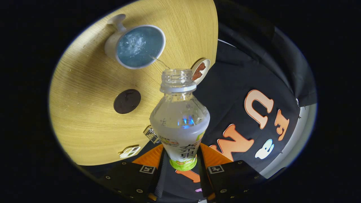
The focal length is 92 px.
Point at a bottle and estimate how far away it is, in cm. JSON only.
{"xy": [180, 124], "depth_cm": 7.4}
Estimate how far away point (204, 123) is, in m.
0.08
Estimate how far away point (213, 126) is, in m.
0.59
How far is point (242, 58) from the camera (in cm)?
68.4
